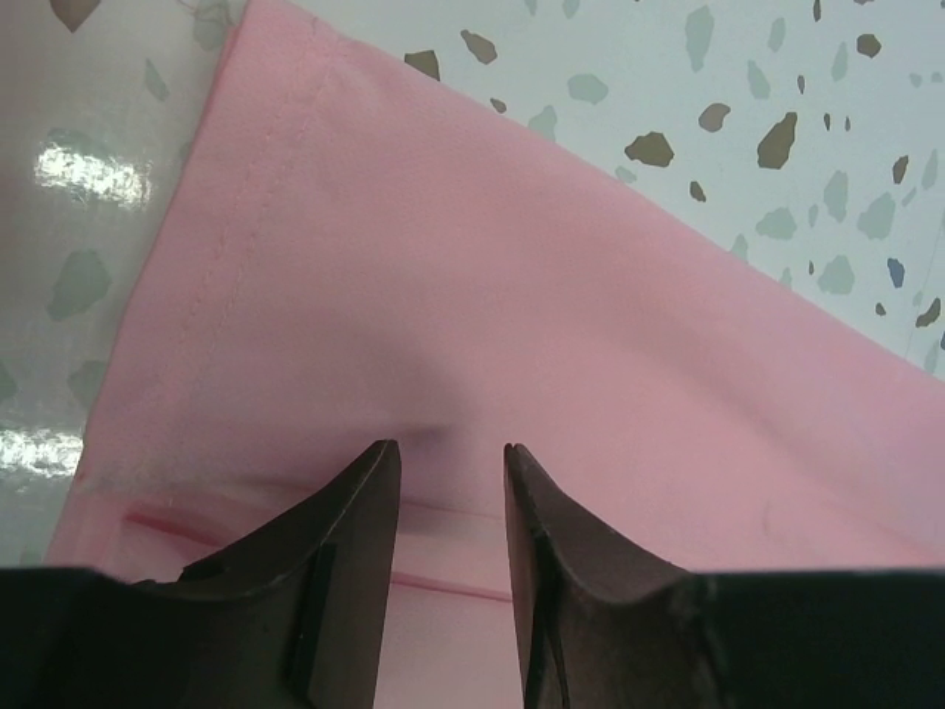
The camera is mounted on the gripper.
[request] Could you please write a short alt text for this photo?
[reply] A dark two-fingered gripper hovers over a pink cloth on a speckled surface.
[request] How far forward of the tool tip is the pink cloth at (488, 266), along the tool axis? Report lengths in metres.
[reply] approx. 0.051 meters
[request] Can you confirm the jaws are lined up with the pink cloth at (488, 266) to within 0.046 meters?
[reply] yep
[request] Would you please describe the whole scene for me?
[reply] A piece of pink fabric with a stitched edge lies over a pale, glossy surface, with a fold near the bottom. Two dark gripper fingers reach in from the lower edge of the view. Bright reflections of light show on the surface at the left.
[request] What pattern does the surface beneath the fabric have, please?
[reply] Terrazzo-like brown and grey-green flecks
